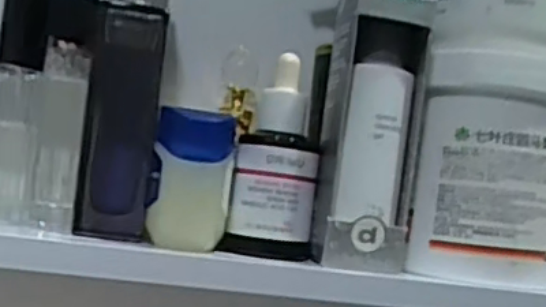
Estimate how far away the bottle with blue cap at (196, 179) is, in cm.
35.0
